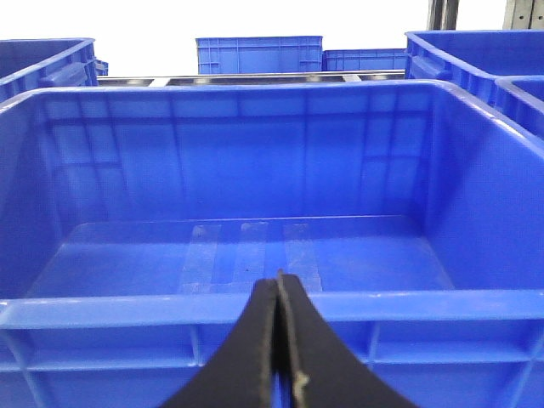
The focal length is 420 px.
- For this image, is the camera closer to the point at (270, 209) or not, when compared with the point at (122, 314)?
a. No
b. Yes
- a. No
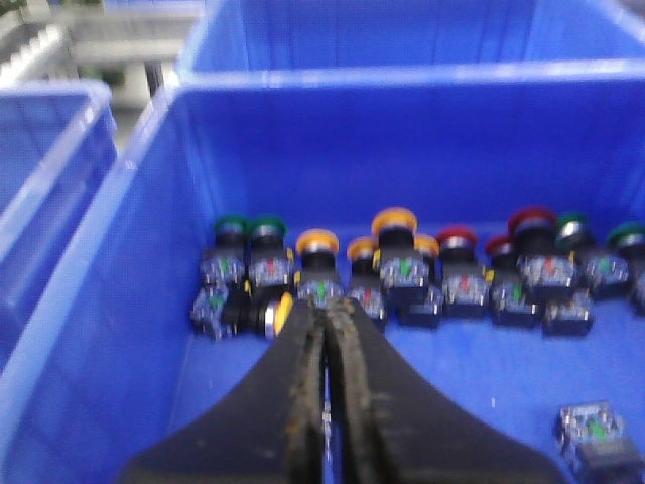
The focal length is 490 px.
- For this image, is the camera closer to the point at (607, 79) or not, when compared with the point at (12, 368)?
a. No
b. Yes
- a. No
